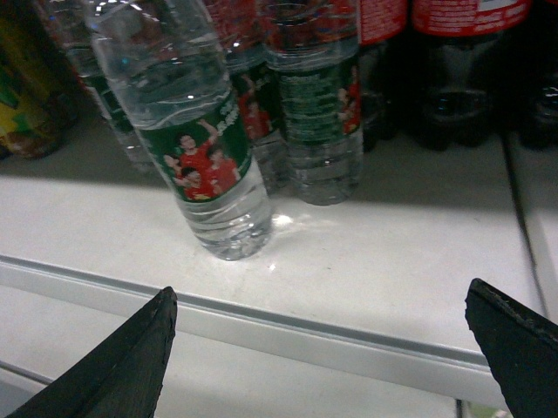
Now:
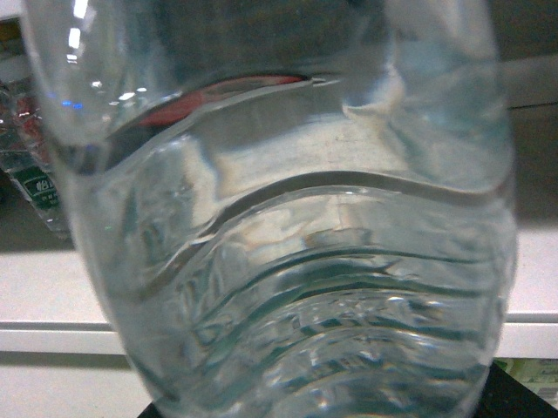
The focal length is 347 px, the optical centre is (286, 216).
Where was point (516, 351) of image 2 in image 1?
out of view
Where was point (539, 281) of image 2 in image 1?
out of view
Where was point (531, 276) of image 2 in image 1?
out of view
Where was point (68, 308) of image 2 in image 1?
[152, 265]
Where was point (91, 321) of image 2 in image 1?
[182, 288]
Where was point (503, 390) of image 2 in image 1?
on the gripper
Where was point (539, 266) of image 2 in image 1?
out of view
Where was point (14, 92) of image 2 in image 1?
out of view
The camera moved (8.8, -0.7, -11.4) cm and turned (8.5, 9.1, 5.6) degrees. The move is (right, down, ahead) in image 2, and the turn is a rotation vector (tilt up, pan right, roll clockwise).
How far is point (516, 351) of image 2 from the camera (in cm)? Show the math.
Match in image 1: out of view, so can't triangulate
Estimated depth ≈ 26.1 cm
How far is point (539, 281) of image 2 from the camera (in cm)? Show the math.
Match in image 1: out of view, so can't triangulate
Estimated depth ≈ 27.7 cm
